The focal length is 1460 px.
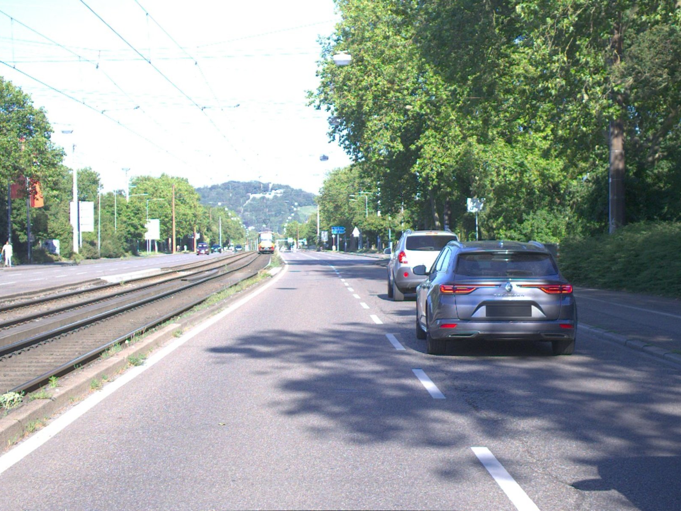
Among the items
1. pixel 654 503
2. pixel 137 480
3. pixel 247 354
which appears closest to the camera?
pixel 654 503

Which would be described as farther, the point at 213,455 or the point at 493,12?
the point at 493,12

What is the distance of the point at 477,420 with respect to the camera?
12.0m

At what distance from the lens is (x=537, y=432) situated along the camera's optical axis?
11301 millimetres

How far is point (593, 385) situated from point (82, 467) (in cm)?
677

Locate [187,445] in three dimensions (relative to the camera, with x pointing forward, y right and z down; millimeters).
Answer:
(10575, -1107, 1365)

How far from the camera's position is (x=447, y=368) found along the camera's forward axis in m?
16.8

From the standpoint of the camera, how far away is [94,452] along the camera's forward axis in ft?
33.7

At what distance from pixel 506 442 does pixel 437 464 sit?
1.14m

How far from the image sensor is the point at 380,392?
46.1ft

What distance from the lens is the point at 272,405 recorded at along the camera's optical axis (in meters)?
13.0

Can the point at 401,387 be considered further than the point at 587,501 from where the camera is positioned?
Yes

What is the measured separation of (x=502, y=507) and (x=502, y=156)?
69062 millimetres

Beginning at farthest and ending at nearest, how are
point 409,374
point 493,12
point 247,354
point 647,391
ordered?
point 493,12, point 247,354, point 409,374, point 647,391

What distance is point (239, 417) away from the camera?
12.1m

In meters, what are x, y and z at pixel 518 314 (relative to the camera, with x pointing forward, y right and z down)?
(16.83, 2.05, 0.68)

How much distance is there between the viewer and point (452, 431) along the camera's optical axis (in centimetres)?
1131

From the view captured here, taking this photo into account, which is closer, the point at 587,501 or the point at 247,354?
the point at 587,501

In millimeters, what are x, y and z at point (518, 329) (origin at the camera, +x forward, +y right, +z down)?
(16715, 2034, 843)

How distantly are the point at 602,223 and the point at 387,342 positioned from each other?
25.3 metres

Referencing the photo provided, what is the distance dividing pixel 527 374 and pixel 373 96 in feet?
211

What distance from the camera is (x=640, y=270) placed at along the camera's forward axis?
37.5 meters

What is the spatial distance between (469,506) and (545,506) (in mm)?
438
